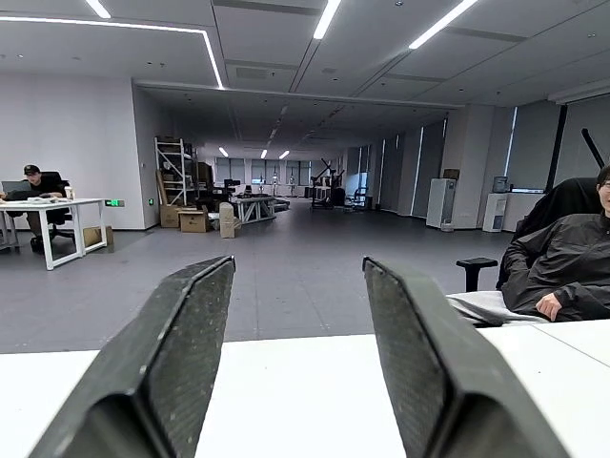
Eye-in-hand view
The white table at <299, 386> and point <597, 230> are 138.3 cm apart.
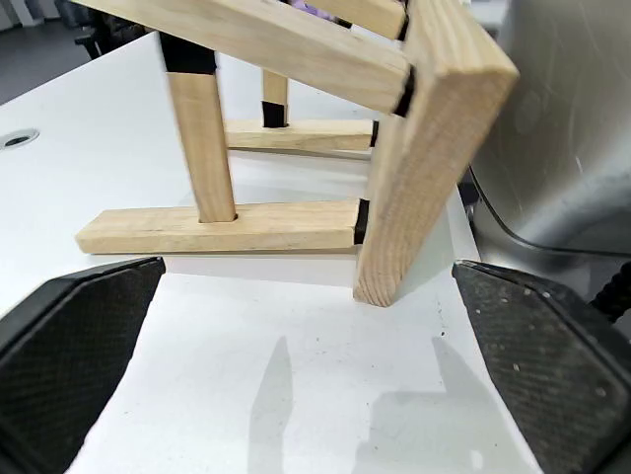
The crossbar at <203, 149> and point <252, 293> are 9.7 cm apart.
